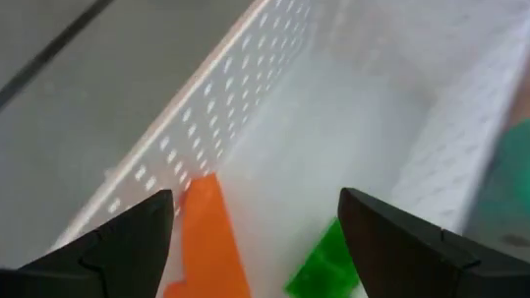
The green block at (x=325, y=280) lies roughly 13.4 centimeters from the fingertips.
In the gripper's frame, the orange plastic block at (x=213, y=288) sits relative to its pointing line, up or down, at 10.3 centimeters down.
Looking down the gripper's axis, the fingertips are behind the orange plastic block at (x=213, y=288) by 6.6 centimeters.
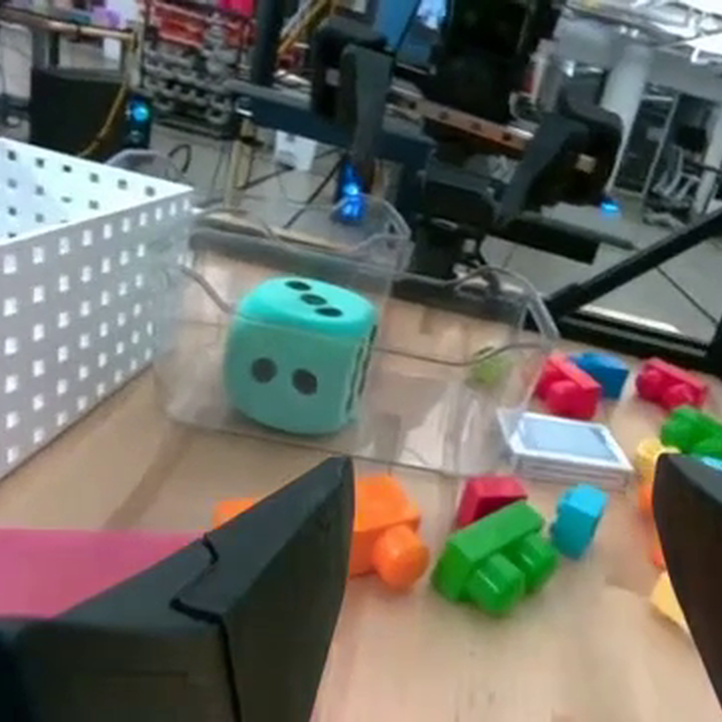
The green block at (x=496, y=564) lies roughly 22.3 centimeters from the fingertips.
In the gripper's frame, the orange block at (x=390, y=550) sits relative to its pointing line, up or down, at 13.5 centimeters down.
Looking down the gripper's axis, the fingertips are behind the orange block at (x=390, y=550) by 16.9 centimeters.
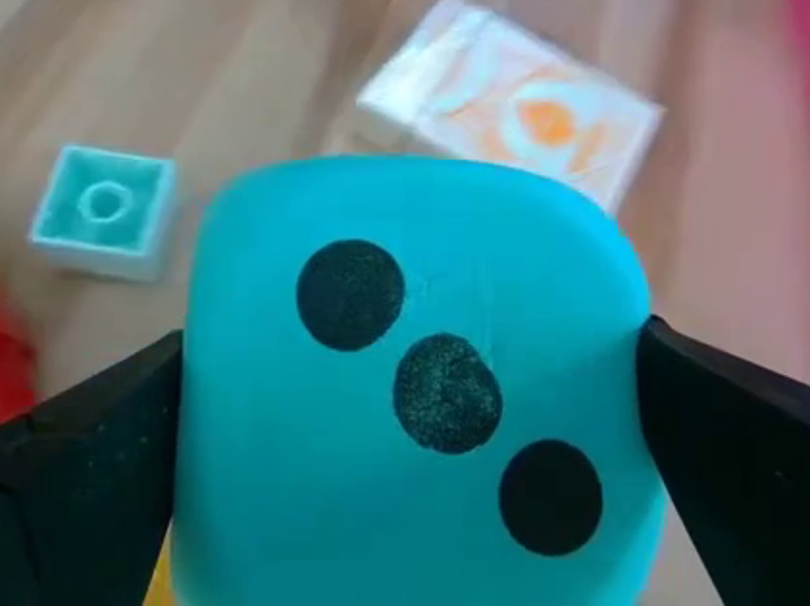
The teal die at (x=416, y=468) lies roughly 2.2 centimeters from the fingertips.
